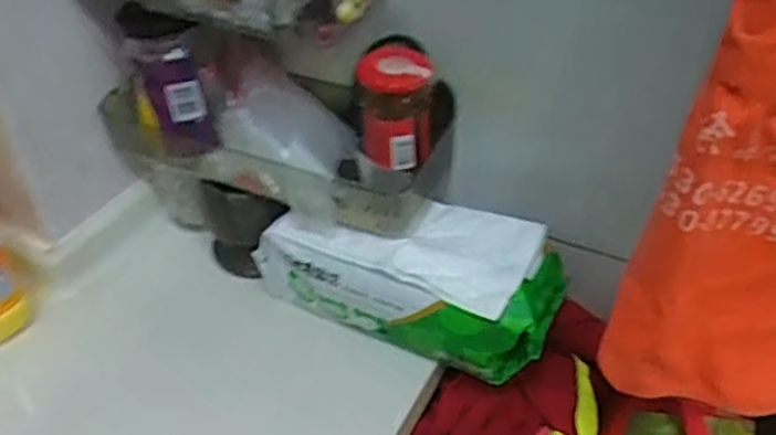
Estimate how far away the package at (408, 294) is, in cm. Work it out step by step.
Opposite edges: (266, 229), (546, 339)
Real span ≈ 29.3 cm
Span in the image = √((546 − 266)² + (339 − 229)²) = 301 px
Focal length ≈ 730 px
Depth = focal length × real span / span in the image = 730 × 29.3 / 301 = 71.1 cm
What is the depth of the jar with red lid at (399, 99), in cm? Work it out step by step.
Opposite edges: (395, 43), (395, 171)
Real span ≈ 11.9 cm
Span in the image = 171 − 43 = 128 px
Depth = focal length × real span / span in the image = 730 × 11.9 / 128 = 67.9 cm
